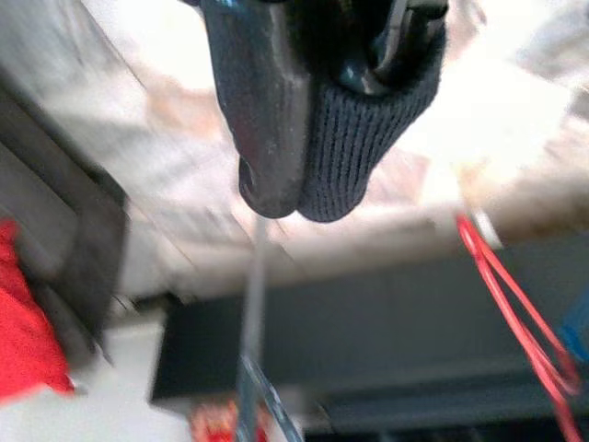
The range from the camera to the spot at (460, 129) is 994 mm.
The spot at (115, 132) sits 980 mm from the camera.
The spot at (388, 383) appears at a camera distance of 948 mm.
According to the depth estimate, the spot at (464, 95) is 916 mm from the camera.
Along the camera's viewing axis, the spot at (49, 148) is 888 mm out.
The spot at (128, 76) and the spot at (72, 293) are 534 mm apart.
